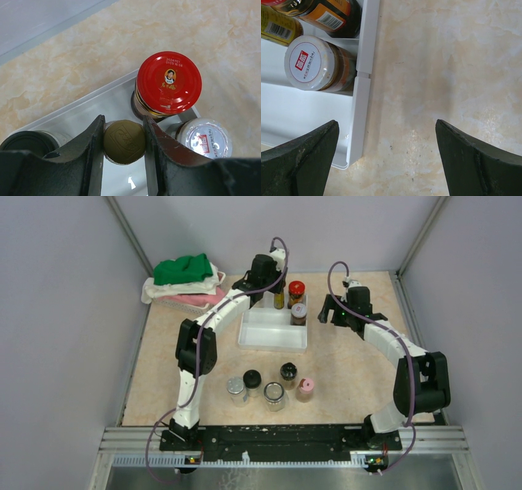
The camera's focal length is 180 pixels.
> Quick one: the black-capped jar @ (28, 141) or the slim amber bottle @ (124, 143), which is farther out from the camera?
black-capped jar
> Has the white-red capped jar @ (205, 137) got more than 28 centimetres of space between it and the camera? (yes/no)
no
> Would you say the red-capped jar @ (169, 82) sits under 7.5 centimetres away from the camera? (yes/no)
no
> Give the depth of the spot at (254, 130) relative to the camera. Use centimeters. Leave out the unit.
32.4
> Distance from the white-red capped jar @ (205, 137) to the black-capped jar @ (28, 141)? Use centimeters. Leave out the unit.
19.7
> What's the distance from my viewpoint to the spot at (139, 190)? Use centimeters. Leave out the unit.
29.1
